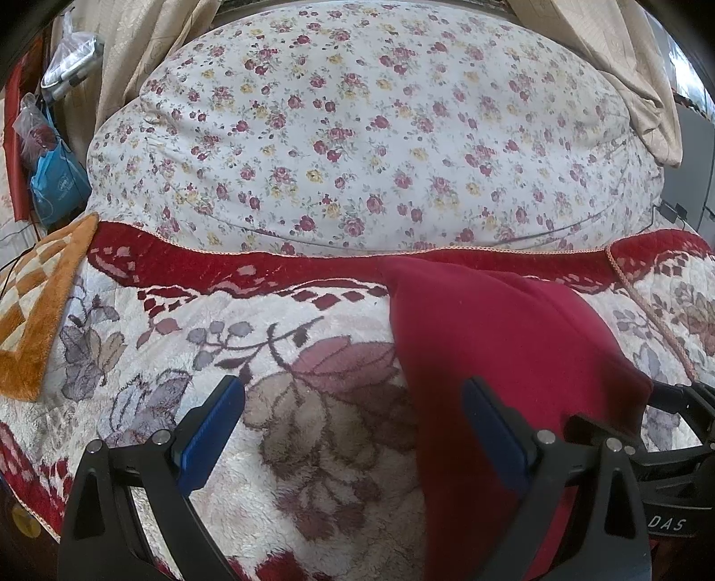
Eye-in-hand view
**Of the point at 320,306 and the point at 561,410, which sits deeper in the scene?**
The point at 320,306.

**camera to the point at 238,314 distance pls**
About 29.5 cm.

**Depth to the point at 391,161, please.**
About 40.0 cm.

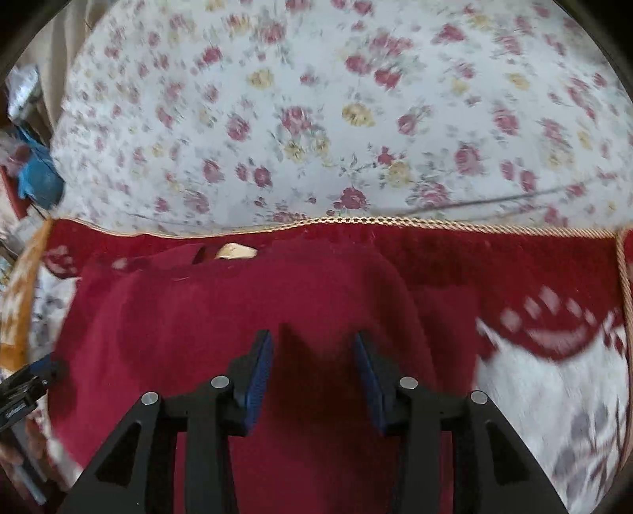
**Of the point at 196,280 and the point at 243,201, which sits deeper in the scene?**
The point at 243,201.

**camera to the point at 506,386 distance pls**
About 10.7 cm.

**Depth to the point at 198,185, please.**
About 25.8 cm.

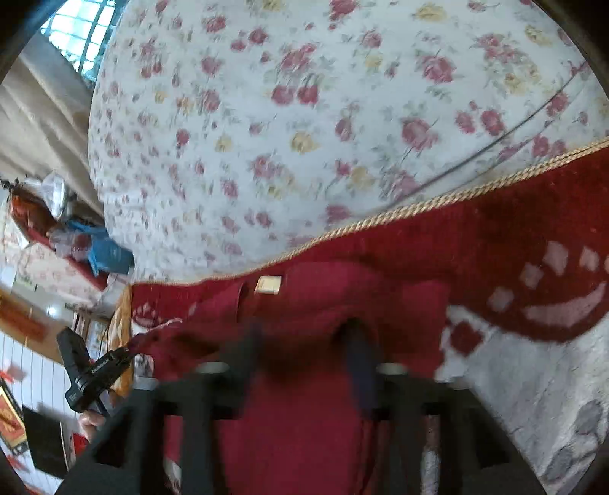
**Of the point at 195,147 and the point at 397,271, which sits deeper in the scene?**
The point at 195,147.

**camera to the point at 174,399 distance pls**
About 6.1 cm.

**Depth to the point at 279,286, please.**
About 27.7 cm.

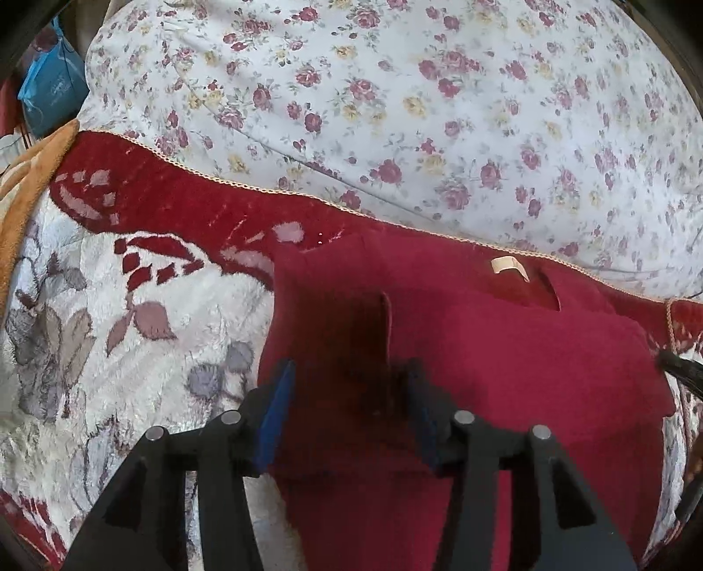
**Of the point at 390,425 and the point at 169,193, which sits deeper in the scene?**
The point at 169,193.

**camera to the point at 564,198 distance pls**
About 23.5 cm.

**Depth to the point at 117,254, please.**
About 20.0 cm.

